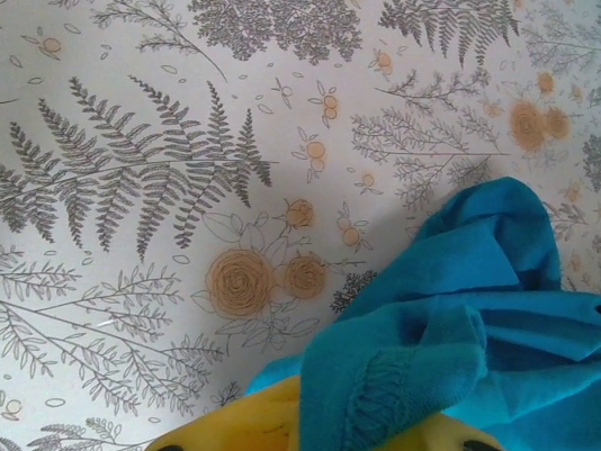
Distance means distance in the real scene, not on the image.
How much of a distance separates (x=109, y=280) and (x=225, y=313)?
2.49 inches

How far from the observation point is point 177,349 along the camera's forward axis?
9.25 inches

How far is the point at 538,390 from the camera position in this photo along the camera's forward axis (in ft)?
0.745

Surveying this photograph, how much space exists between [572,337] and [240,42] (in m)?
0.276

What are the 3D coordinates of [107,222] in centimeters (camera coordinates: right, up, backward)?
(-10.0, 0.2, -23.0)

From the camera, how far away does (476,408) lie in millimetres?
211

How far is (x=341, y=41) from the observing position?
0.308m

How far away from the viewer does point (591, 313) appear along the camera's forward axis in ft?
0.898

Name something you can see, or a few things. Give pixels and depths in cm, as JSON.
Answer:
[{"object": "t-shirt", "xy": [491, 303], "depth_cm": 26.6}]

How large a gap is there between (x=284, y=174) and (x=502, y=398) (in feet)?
0.571

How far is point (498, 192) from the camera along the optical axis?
310 mm

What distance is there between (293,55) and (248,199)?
0.103 metres

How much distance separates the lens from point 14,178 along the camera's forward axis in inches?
8.49

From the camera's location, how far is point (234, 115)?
26.8cm

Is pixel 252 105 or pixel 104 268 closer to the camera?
pixel 104 268

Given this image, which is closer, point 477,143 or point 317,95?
point 317,95

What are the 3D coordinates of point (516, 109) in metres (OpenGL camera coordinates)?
(0.187, 0.101, -0.375)

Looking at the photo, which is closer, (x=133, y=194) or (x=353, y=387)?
(x=353, y=387)
